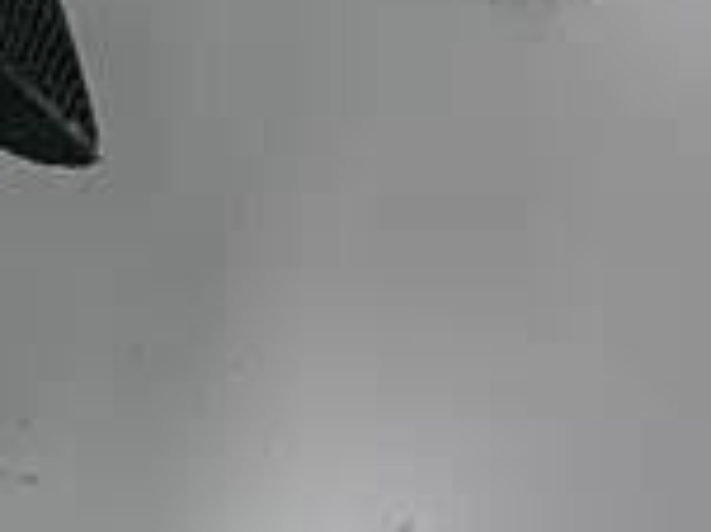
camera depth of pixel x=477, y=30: 11.5 inches
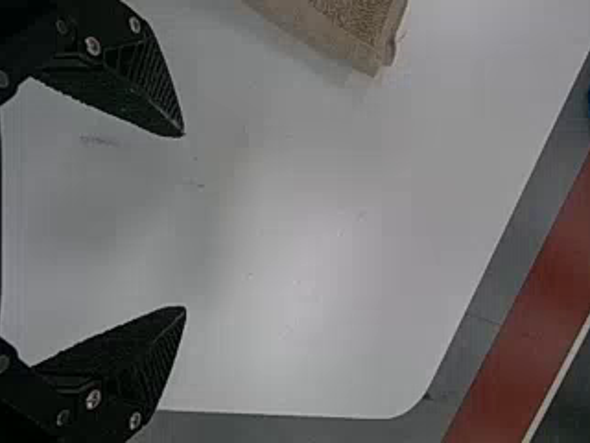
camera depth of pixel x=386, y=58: 9.3 inches
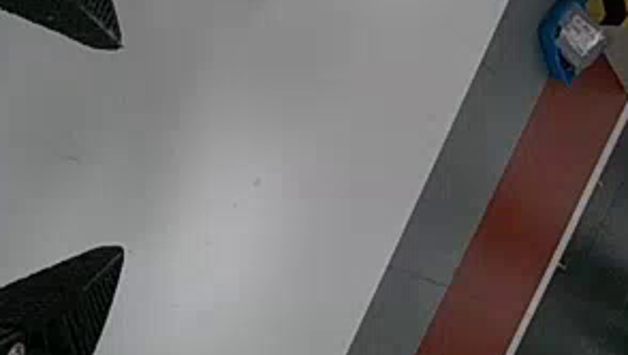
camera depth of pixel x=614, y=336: 145.4 inches
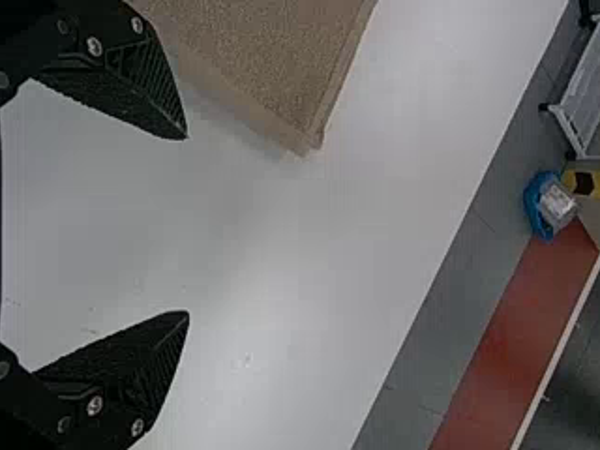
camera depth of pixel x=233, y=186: 11.3 inches
